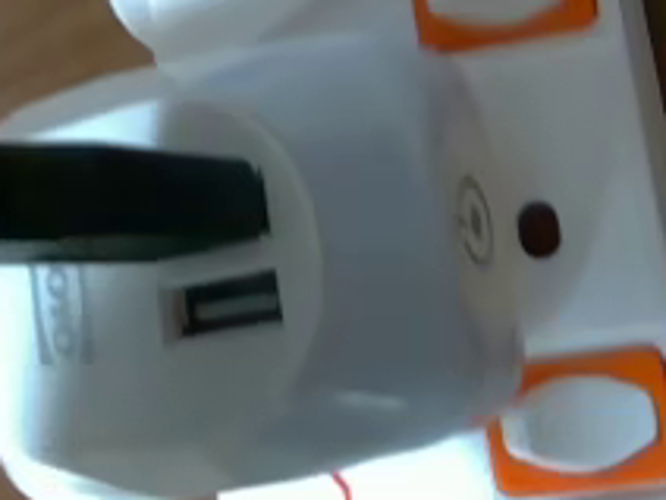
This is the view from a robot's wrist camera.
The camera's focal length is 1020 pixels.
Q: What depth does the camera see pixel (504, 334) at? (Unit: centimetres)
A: 10.9
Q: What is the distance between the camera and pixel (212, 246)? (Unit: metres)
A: 0.099
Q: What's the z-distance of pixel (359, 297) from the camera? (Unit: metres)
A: 0.100
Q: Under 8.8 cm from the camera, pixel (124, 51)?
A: No.
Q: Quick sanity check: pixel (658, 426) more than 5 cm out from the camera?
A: Yes.
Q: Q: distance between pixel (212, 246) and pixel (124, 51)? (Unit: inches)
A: 3.8
